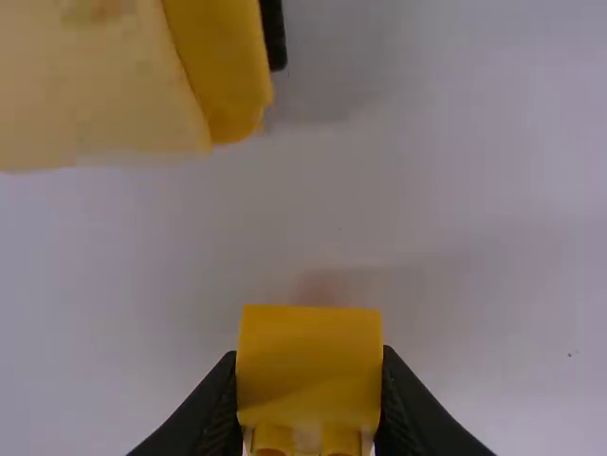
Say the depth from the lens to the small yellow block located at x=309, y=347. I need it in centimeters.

about 8 centimeters

